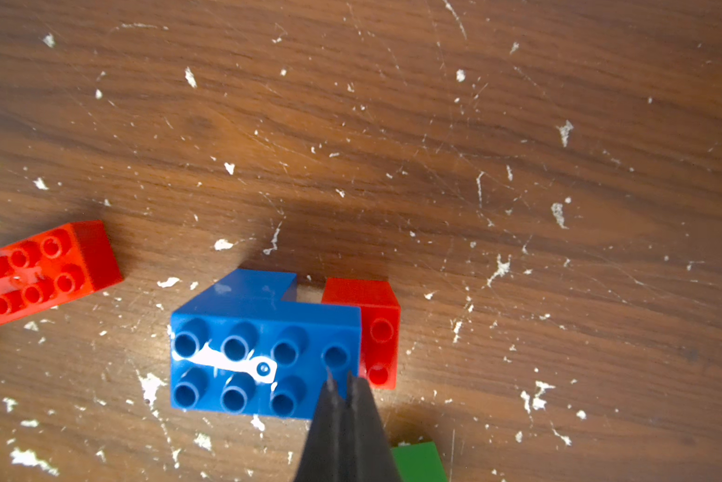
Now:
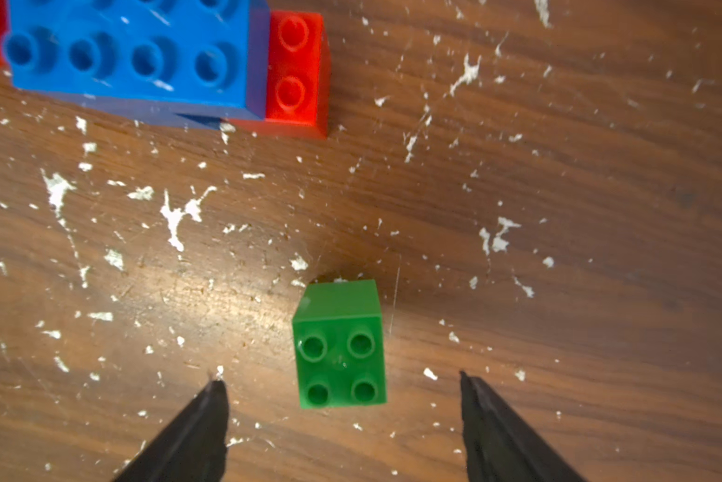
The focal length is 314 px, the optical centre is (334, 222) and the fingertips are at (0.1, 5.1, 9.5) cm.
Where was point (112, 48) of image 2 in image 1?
[256, 391]
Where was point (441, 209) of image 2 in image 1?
[486, 378]
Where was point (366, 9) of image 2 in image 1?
[412, 224]
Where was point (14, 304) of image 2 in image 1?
out of view
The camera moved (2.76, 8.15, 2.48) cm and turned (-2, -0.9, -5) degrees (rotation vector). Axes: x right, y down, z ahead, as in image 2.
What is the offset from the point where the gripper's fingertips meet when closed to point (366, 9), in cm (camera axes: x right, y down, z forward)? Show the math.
Same point in image 1: (412, 224)
Lens distortion: small
With the camera's turn undone = (412, 224) rotated by (2, 0.9, 5) degrees = (417, 220)
Parallax in y = 220 - 9 = 211 px
Pixels from centre = 220 - 222 = -2 px
Depth = (focal length * move down - pixels from centre * move ahead) / parallax = (314 * 8.15 - (-2) * 2.48) / 211 = (2559.1 - (-4.96)) / 211 = 2564.06 / 211 = 12.2 cm
Right of the camera ~ 1.2 cm
Down from the camera ~ -7.8 cm
From the fingertips = (right, down, depth) - fingertips = (1.2, -7.8, 12.2) - (0.1, 5.1, 9.5) = (1.1, -12.9, 2.7) cm
If I closed now, would that point be between the fingertips? no
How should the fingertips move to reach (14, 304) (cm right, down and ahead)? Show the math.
Same point in image 1: out of view, so can't triangulate
Estimated depth ~ 15.5 cm
Right of the camera ~ -16.0 cm
Down from the camera ~ 3.8 cm
From the fingertips = (right, down, depth) - fingertips = (-16.0, 3.8, 15.5) - (0.1, 5.1, 9.5) = (-16.1, -1.3, 6.0) cm
If I closed now, would that point be between the fingertips? no
